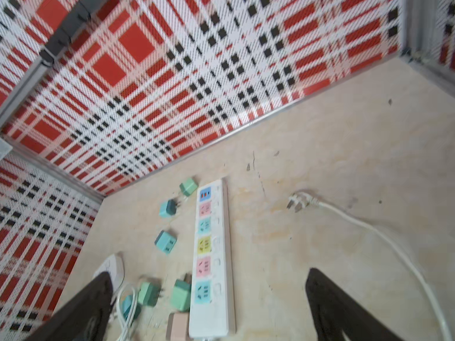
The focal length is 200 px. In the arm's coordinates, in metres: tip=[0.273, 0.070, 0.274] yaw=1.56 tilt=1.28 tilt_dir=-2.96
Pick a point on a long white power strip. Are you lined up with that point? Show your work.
Long white power strip: at (211, 309)
Where the gripper would land if lowered vertically: (318, 337)
Offset right in the picture: about -0.148 m
Offset up in the picture: about 0.041 m
Picture right, in the arm's axes = (cos(yaw), sin(yaw)) = (cos(1.56), sin(1.56)) = (0.011, 1.000)
Picture up, in the arm's axes = (-sin(yaw), cos(yaw)) = (-1.000, 0.011)
Move = offset right * picture right + offset up * picture up = -0.148 * (0.011, 1.000) + 0.041 * (-1.000, 0.011) = (-0.043, -0.148) m
New position = tip + move = (0.273, 0.070) + (-0.043, -0.148) = (0.230, -0.078) m
Distance to move = sqrt((-0.043)^2 + (-0.148)^2) = 0.154 m
Lined up (within 0.02 m)? 0.154 >= 0.02, so no
